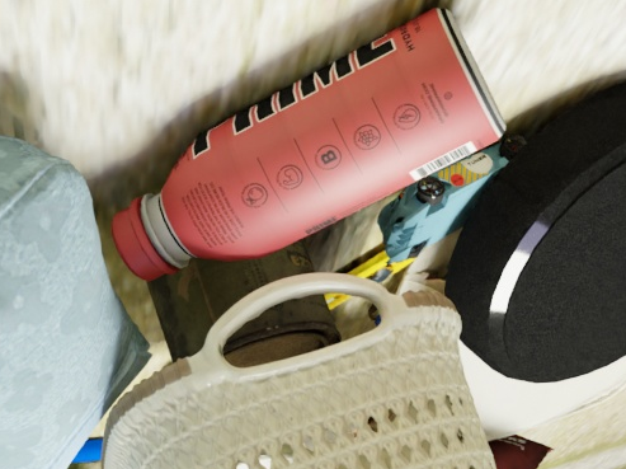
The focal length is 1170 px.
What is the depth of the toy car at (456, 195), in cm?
64.1
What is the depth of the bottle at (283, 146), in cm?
51.3
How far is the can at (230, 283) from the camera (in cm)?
62.6
